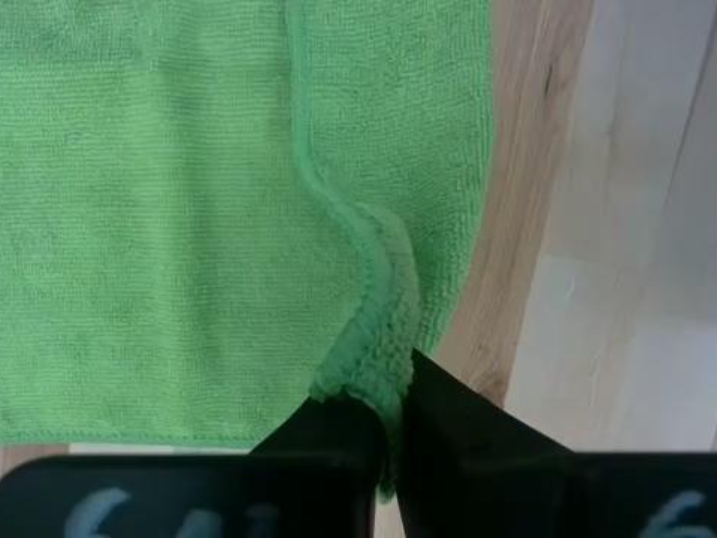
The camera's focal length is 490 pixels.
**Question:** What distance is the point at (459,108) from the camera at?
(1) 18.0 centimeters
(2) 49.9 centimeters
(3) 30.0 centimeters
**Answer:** 1

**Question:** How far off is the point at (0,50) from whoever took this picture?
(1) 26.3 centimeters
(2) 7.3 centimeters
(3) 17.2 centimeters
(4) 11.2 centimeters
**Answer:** 3

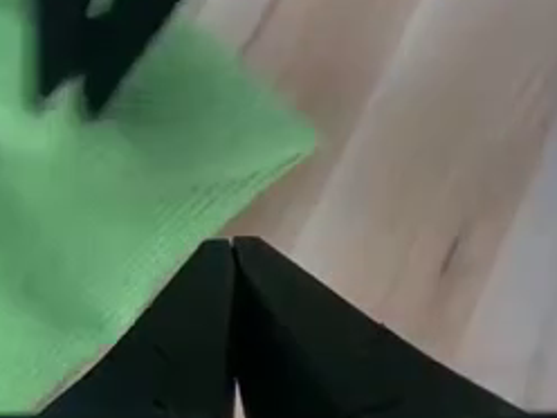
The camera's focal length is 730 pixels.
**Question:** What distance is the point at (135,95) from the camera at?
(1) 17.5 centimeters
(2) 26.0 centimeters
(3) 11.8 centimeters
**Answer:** 1

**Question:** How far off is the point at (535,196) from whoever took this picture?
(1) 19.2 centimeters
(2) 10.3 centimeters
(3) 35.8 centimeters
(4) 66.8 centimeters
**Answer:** 1

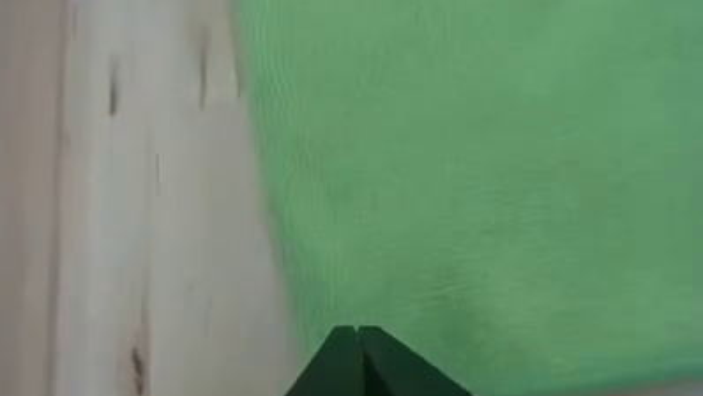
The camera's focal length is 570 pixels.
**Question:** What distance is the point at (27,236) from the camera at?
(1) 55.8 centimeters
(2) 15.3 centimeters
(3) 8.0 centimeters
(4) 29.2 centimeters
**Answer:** 2

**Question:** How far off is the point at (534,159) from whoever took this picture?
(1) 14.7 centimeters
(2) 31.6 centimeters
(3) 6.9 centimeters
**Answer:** 1

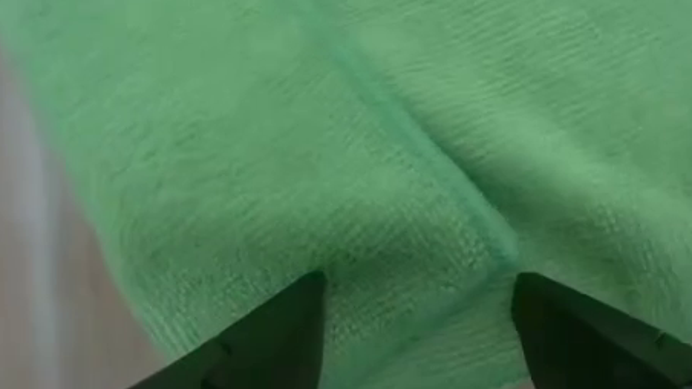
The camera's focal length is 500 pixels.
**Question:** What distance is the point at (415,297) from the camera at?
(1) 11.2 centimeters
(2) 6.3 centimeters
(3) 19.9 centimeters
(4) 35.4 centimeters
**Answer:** 1

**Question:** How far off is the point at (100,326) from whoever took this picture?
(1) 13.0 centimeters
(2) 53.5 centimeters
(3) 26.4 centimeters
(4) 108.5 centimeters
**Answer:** 1

